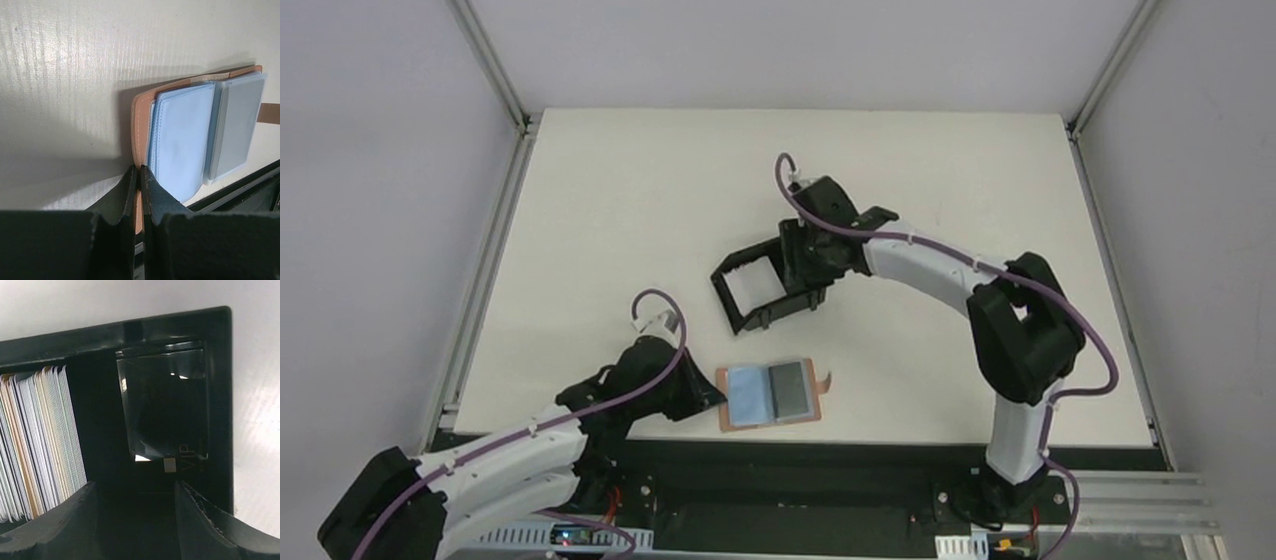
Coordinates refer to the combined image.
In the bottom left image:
Do you know how far the fingertips are from the black box seen at [123, 333]? -> 7.6 cm
